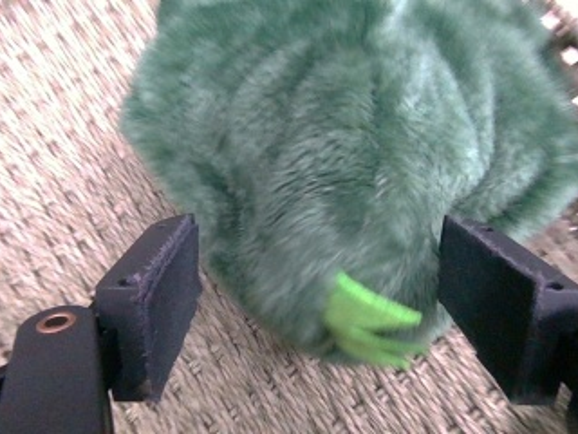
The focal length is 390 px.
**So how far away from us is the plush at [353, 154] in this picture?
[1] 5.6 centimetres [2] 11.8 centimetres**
2

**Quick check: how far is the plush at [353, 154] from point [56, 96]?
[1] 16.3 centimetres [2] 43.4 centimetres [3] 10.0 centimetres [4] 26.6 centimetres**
1

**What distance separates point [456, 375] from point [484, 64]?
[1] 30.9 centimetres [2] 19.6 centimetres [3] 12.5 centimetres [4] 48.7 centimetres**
3

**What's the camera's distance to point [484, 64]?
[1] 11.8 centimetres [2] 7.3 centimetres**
1

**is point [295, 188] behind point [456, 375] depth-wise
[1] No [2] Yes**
1

